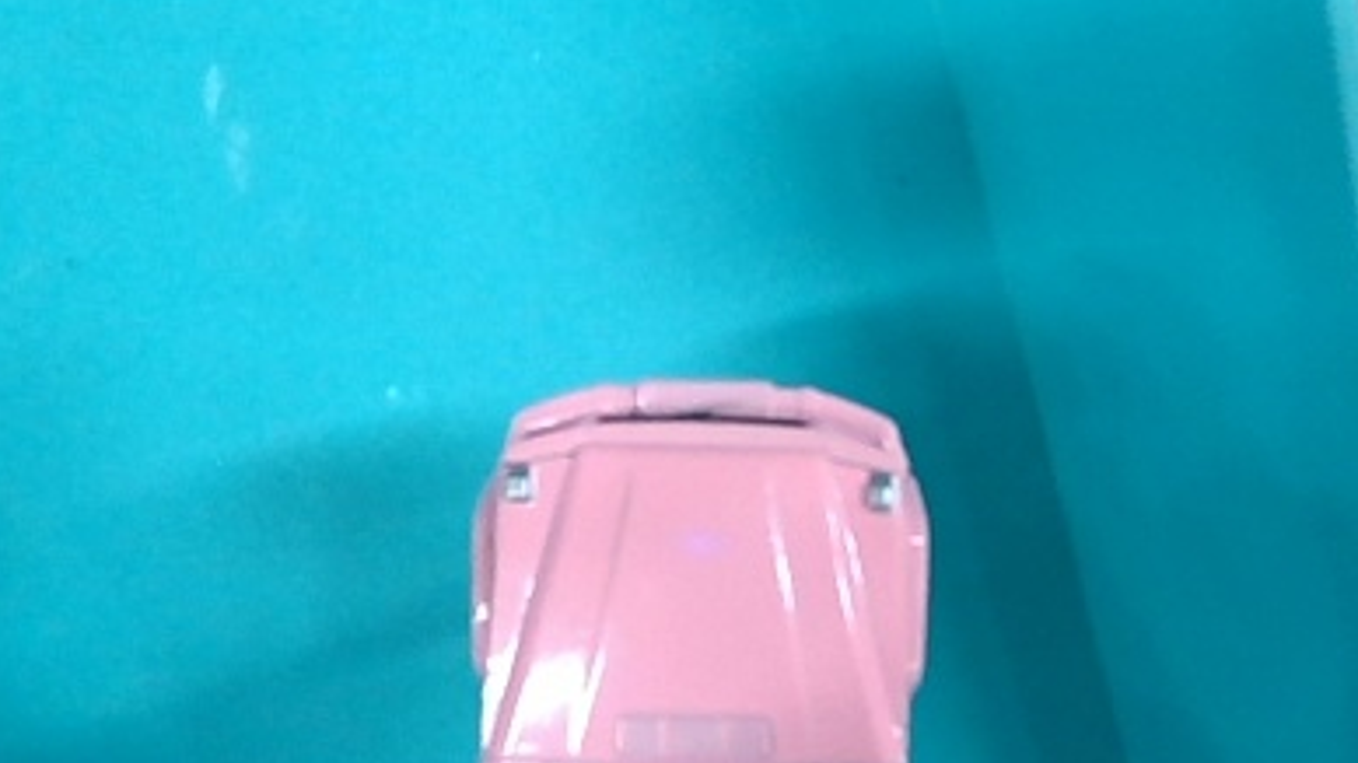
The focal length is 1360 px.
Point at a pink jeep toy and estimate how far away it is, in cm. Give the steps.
Position in the image: (694, 547)
Edges: (474, 656), (922, 656)
Apparent span = 922 - 474 = 448 px
Real span ≈ 4.9 cm
Depth = focal length * real span / apparent span = 1360 * 4.9 / 448 = 14.9 cm
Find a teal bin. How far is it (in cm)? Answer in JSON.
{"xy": [243, 57], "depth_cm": 21.1}
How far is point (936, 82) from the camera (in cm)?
24.1
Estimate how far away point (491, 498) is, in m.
0.155
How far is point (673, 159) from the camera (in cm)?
23.4
